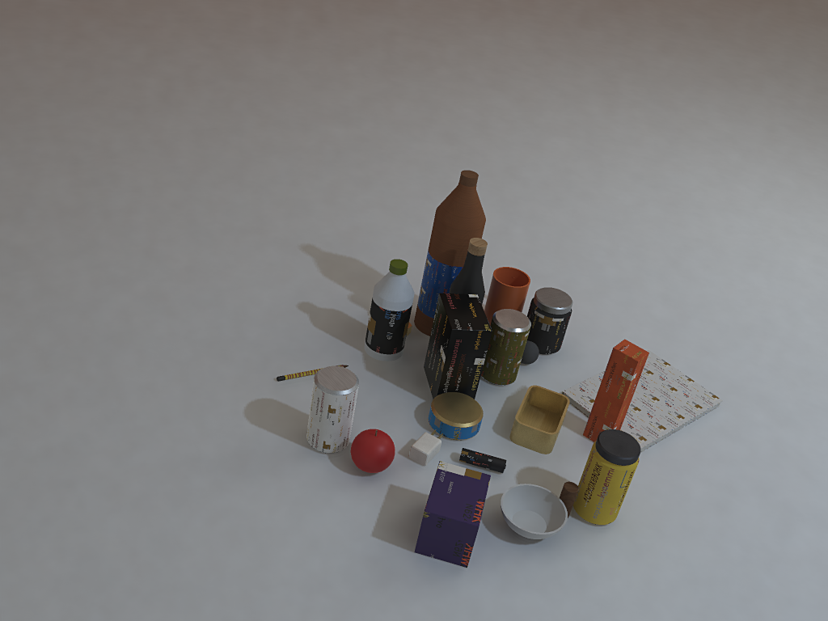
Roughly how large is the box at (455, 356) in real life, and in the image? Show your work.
Real size ≈ 16.3 cm
Endpoints: (448, 391), (469, 294)
Apparent size = √((469 - 448)² + (391 - 294)²) = 99 px
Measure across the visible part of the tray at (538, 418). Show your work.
Real size ≈ 7.4 cm
Endpoints: (518, 411), (560, 427)
Apparent size = √((560 - 518)² + (427 - 411)²) = 45 px
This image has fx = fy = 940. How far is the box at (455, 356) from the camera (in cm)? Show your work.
Depth = focal length · real size / apparent size = 940 · 16.3 / 99 = 154.8 cm
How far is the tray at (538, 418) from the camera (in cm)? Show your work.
Depth = focal length · real size / apparent size = 940 · 7.4 / 45 = 154.6 cm
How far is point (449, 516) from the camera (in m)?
1.235
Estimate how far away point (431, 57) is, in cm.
297.2
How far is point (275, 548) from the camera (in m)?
1.247
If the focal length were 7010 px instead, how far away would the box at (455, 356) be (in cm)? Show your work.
Depth = focal length · real size / apparent size = 7010 · 16.3 / 99 = 1154.2 cm
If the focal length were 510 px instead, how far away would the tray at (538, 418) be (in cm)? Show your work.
Depth = focal length · real size / apparent size = 510 · 7.4 / 45 = 83.9 cm
